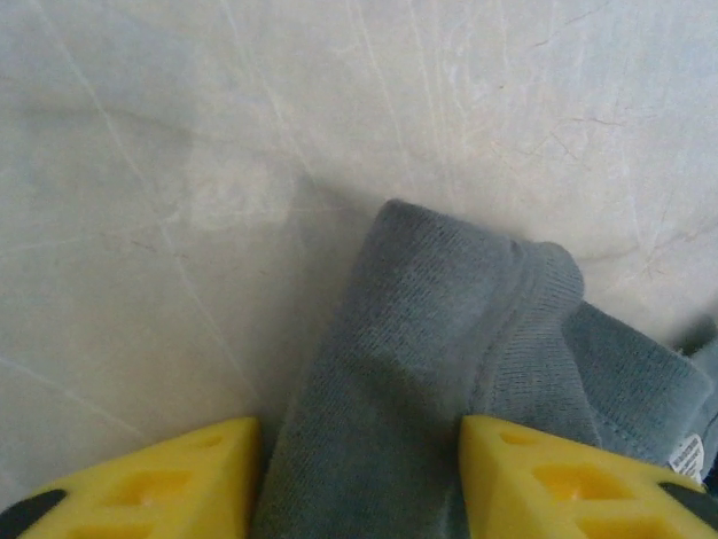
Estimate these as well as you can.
Report the depth value at the spot at pixel (447, 411).
[A] 0.083 metres
[B] 0.047 metres
[C] 0.026 metres
A
Report the depth value at the spot at pixel (654, 189).
[A] 0.136 metres
[B] 0.282 metres
A
Report the depth value at the spot at pixel (630, 337).
[A] 0.483 metres
[B] 0.054 metres
[C] 0.111 metres
[D] 0.232 metres
C
Report the depth value at the spot at pixel (210, 75).
[A] 0.069 metres
[B] 0.020 metres
[C] 0.127 metres
[D] 0.037 metres
A
Report the depth value at the spot at pixel (173, 46).
[A] 0.035 metres
[B] 0.120 metres
[C] 0.065 metres
C
Report the depth value at the spot at pixel (241, 298).
[A] 0.161 metres
[B] 0.115 metres
[C] 0.227 metres
[D] 0.082 metres
D
Quick check: how far is the spot at pixel (297, 303) from the spot at pixel (173, 46)?
[A] 0.024 metres
[B] 0.048 metres
[C] 0.012 metres
[D] 0.094 metres
B
